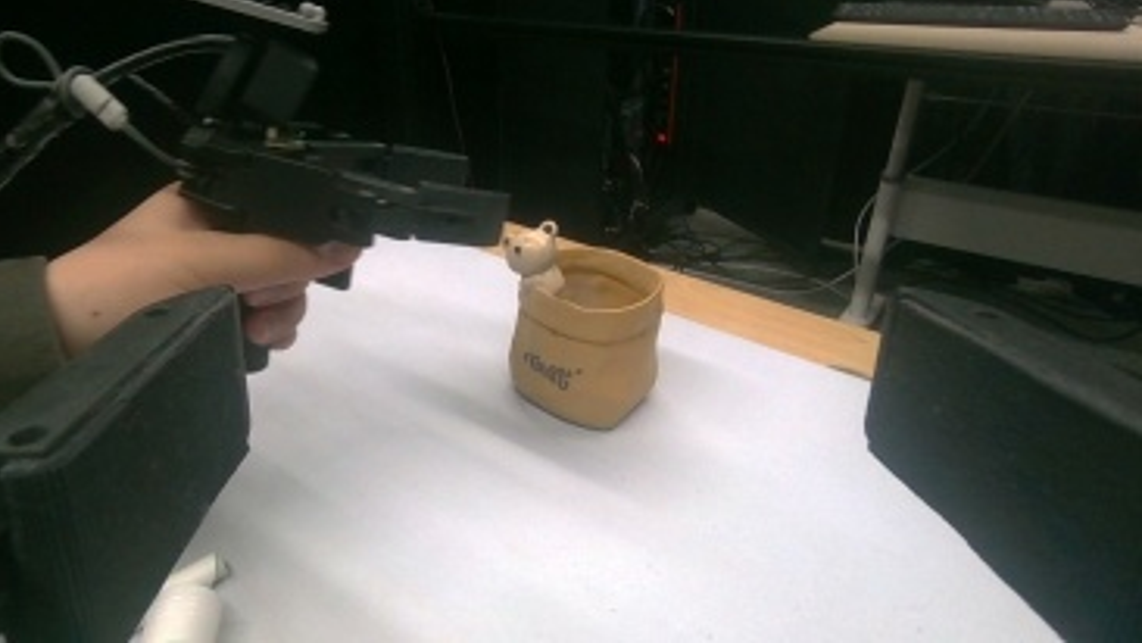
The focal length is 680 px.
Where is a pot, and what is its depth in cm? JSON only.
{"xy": [585, 332], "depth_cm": 34.5}
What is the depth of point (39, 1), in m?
1.038
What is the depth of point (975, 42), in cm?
112.5
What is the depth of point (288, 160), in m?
0.259
